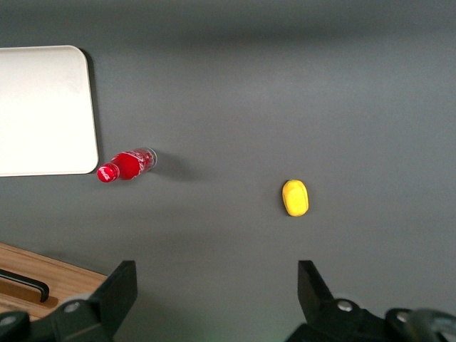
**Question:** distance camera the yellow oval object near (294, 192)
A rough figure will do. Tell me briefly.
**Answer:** About 568 mm from the camera.

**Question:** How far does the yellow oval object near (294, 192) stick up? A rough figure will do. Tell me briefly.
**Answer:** I'd say 44 mm.

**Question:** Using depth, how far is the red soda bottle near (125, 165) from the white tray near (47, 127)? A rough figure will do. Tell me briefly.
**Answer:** approx 272 mm

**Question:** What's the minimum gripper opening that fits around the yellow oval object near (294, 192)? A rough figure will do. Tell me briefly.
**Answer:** 51 mm

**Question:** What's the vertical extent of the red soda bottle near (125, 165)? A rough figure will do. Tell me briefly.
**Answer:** It stands 181 mm high.

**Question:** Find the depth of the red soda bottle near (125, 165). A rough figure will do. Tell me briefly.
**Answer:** That's 463 mm.

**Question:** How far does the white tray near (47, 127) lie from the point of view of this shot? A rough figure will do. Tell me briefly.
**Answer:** 593 mm from the camera.

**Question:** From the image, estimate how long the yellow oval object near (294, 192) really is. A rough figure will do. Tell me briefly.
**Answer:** Roughly 78 mm.

